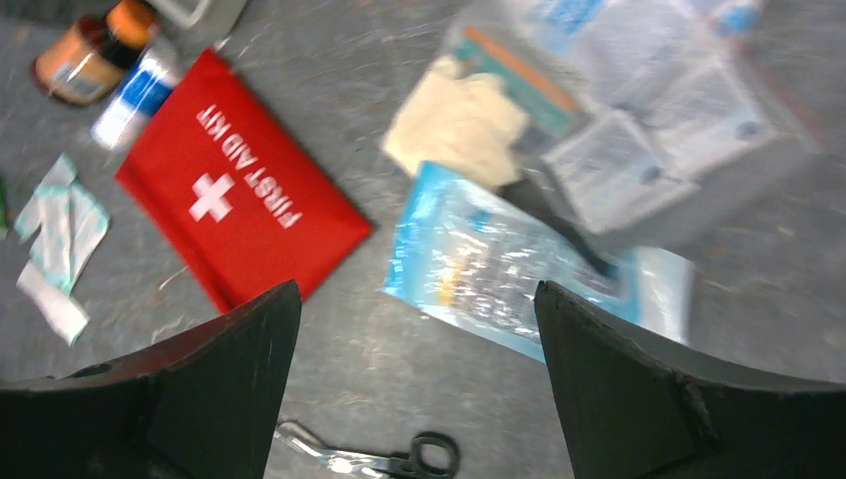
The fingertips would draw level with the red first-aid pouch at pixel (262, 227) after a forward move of 0.114 m.
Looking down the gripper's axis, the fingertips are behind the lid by 0.245 m.
